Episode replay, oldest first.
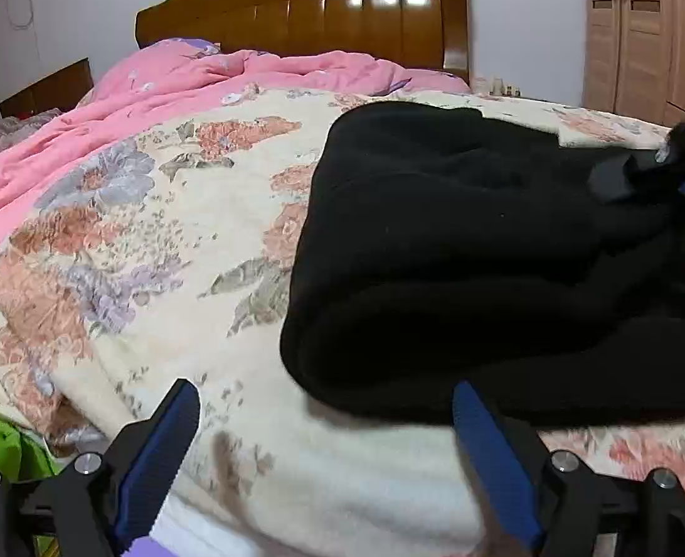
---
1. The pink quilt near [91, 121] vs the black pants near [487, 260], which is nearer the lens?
I'd say the black pants.
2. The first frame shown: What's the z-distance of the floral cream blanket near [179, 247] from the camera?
23.2 centimeters, roughly.
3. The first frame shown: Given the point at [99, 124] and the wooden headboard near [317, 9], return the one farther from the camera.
The wooden headboard near [317, 9] is the more distant one.
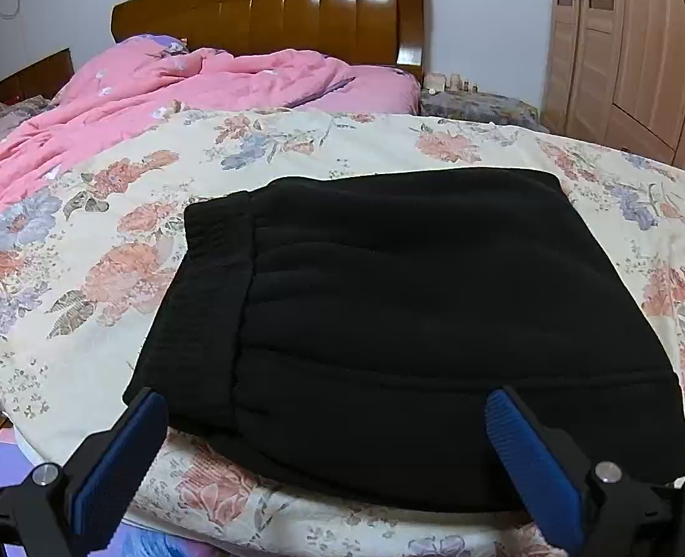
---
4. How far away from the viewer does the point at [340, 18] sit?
148.4 centimeters.
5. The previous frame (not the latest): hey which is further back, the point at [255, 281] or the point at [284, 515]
The point at [255, 281] is the farther one.
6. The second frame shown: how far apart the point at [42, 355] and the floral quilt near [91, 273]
That's roughly 10.3 centimeters.
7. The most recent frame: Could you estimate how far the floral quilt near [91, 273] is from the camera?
The floral quilt near [91, 273] sits about 32.0 centimeters away.
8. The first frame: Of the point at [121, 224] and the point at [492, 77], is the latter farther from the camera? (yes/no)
yes
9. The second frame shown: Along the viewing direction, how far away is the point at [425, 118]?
Depth: 58.9 centimeters.
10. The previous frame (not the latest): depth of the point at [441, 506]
10.5 centimeters from the camera.
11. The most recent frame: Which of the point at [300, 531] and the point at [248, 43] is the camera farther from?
Farther: the point at [248, 43]
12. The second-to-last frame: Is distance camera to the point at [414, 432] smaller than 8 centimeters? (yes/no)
no
